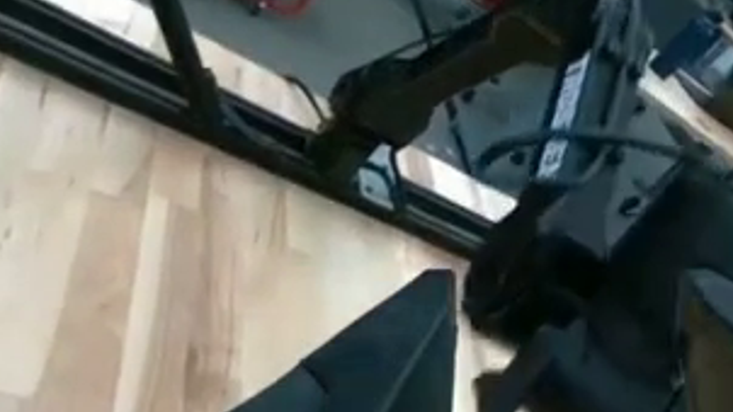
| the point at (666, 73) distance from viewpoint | 259.4 cm |
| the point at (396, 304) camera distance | 9.2 cm |
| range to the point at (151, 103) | 74.1 cm |
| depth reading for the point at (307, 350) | 66.5 cm |
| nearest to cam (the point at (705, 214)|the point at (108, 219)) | the point at (705, 214) |
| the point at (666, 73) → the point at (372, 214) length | 207.3 cm |
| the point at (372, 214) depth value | 85.6 cm |
